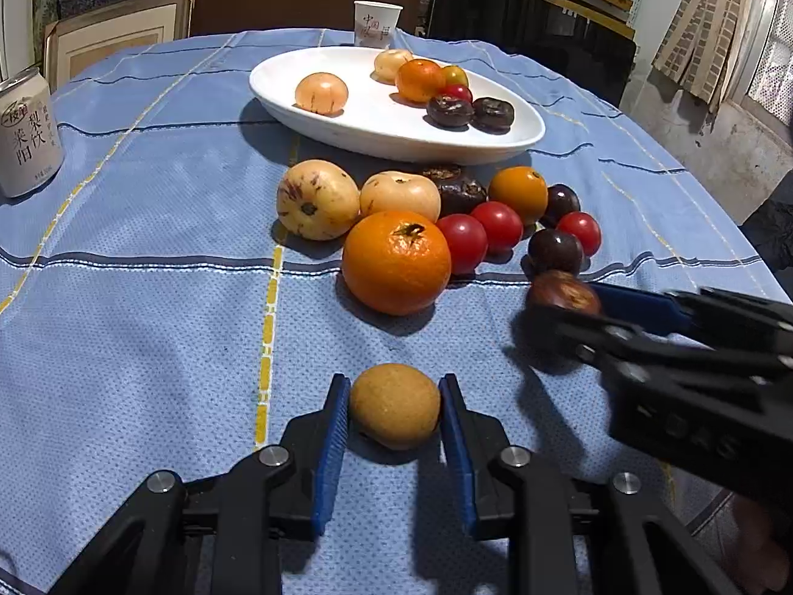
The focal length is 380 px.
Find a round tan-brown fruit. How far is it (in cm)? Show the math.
Position in the image: (392, 399)
Endpoints: (353, 384), (436, 425)
Apparent size = sqrt((436 - 353)^2 + (425 - 384)^2) = 93 px
Real size ≈ 2.8 cm
Distance from the camera = focal length * real size / apparent size = 380 * 2.8 / 93 = 11.4 cm
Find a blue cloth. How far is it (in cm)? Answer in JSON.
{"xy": [88, 347], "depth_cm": 12.1}
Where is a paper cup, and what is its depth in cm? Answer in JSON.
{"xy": [375, 19], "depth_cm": 43.4}
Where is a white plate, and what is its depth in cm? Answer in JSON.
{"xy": [403, 135], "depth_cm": 20.0}
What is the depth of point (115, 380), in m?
0.12
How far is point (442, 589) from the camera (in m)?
0.09
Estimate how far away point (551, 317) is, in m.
0.13
